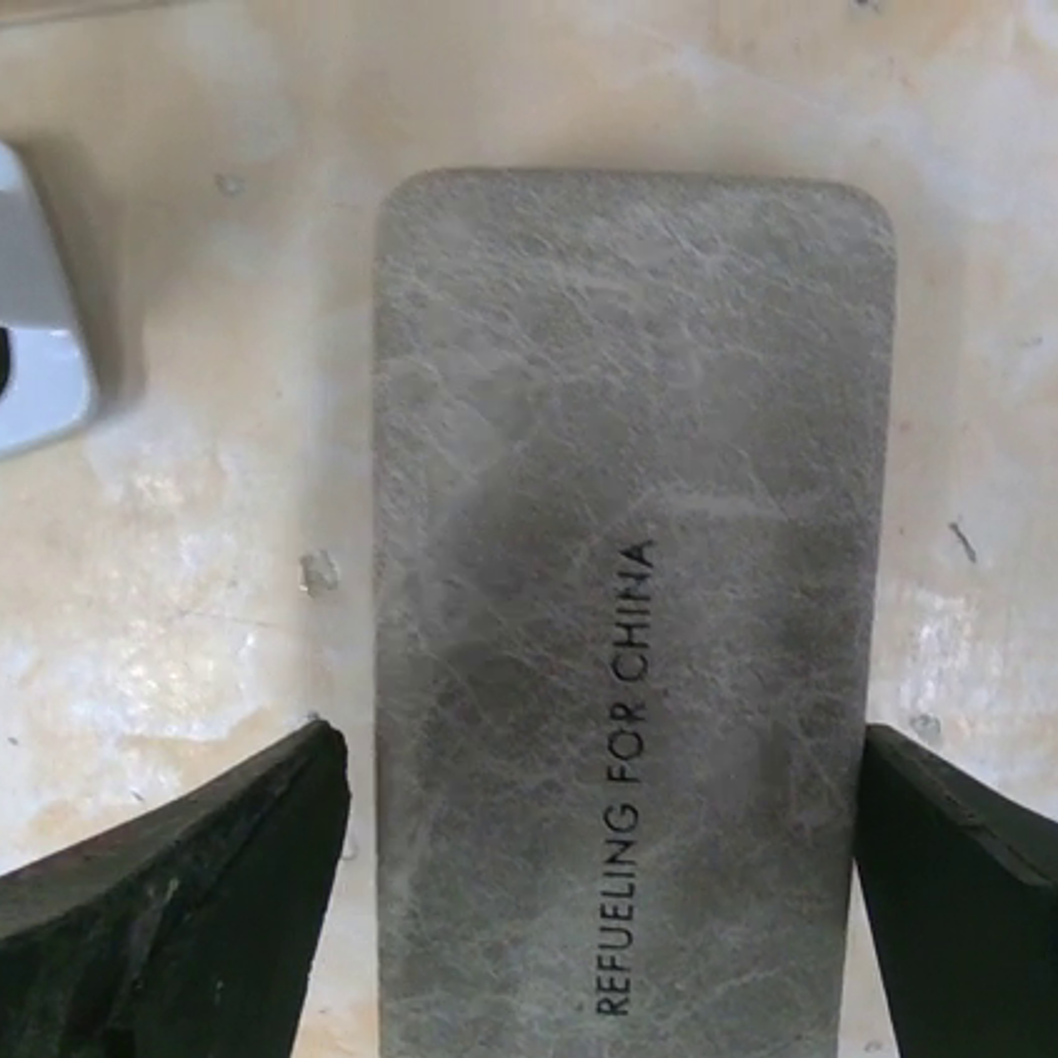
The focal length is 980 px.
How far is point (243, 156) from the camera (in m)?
0.150
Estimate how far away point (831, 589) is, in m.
0.126
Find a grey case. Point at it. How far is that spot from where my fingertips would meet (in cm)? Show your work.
Where the fingertips would meet: pixel (603, 741), depth ≈ 14.9 cm
Grey case: pixel (636, 363), depth ≈ 12.1 cm
Forward = object depth - fingertip depth = 12.1 - 14.9 = -2.8 cm
Right of the fingertips ≈ 0.5 cm
Down from the fingertips ≈ -5.0 cm
Straight-line distance = sqrt(forward^2 + right^2 + down^2) = sqrt((-2.8)^2 + 0.5^2 + (-5.0)^2) = 5.8 cm
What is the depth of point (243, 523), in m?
0.159
